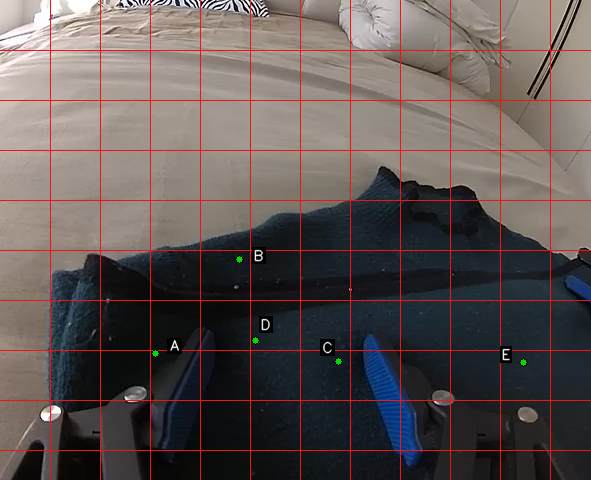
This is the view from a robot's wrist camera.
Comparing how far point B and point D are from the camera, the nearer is point D.
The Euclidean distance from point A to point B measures 0.06 m.
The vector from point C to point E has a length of 0.12 m.
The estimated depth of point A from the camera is 0.10 m.
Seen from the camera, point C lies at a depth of 0.12 m.
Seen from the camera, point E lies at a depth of 0.13 m.
